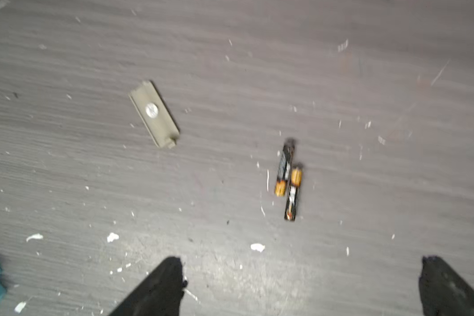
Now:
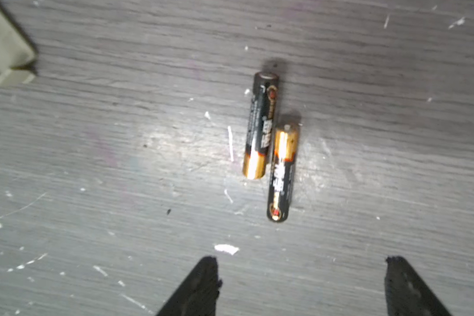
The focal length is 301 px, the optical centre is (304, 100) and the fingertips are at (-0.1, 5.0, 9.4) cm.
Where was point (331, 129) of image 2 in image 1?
[317, 172]
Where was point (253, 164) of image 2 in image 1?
[279, 188]
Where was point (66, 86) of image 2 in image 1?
[189, 150]
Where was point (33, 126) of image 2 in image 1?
[163, 171]
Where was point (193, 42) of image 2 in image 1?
[256, 129]
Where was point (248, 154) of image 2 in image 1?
[277, 182]
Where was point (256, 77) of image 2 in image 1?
[284, 144]
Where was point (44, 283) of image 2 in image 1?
[131, 282]
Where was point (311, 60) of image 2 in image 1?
[308, 139]
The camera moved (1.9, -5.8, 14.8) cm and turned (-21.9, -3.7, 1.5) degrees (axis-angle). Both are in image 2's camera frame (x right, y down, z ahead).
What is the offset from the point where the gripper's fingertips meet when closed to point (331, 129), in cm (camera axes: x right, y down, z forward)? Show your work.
Same point in image 1: (317, 172)
Lens distortion: small, but non-square pixels can throw off triangulation
Depth ~ 13.0 cm
Right of the camera = (x - centre x) * depth / focal length = (331 - 304) * 13.0 / 301 = 1.2 cm
Down from the camera = (y - centre y) * depth / focal length = (129 - 100) * 13.0 / 301 = 1.3 cm
From the fingertips = (right, down, depth) - fingertips = (1.2, 1.3, 13.0) - (-0.1, 5.0, 9.4) = (1.3, -3.7, 3.6) cm
Would closing now pinch that exact spot? no
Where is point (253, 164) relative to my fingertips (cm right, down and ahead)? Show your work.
Same point in image 1: (279, 188)
Lens distortion: small, but non-square pixels can throw off triangulation
Depth ~ 12.8 cm
Right of the camera ~ -2.2 cm
Down from the camera ~ 2.5 cm
From the fingertips = (right, down, depth) - fingertips = (-2.2, 2.5, 12.8) - (-0.1, 5.0, 9.4) = (-2.1, -2.5, 3.4) cm
Would closing now pinch that exact spot? no
